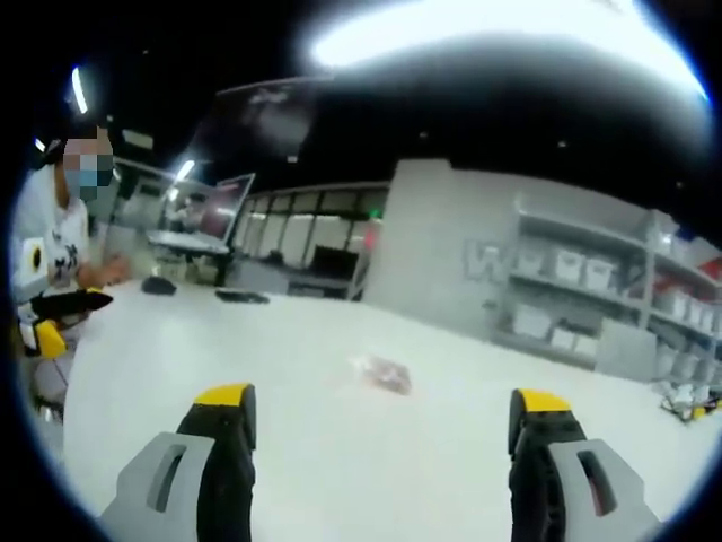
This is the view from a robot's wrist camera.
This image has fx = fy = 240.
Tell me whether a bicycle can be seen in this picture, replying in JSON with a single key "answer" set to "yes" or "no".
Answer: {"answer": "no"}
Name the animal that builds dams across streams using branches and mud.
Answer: The beaver builds dams from branches and mud.
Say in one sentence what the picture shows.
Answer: The picture shows a gripper's view over a white table in an indoor workspace with storage shelves, a screen and a masked person in the background.
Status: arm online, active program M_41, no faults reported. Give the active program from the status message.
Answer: M_41
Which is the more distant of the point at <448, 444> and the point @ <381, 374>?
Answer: point @ <381, 374>
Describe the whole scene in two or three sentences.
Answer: A fisheye view looks across a white tabletop with a small, blurry reddish item on it and two black, grey and yellow gripper jaws at the bottom edge. A person wearing a face mask is on the left, near a screen. Shelves with white bins stand along the wall on the right, under a dark ceiling with bright lights.
